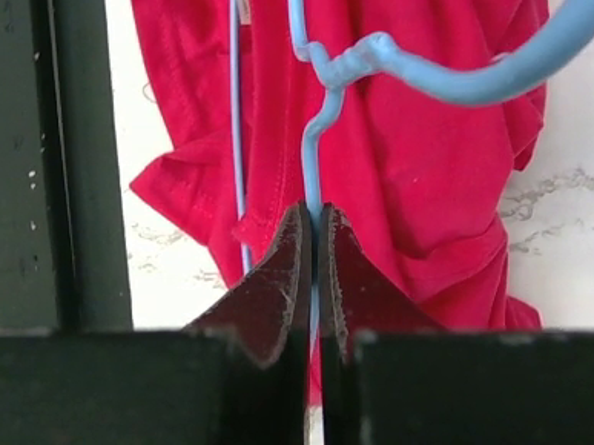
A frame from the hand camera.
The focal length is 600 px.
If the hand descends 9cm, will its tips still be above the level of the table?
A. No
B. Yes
B
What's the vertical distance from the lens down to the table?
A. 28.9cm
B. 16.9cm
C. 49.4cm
A
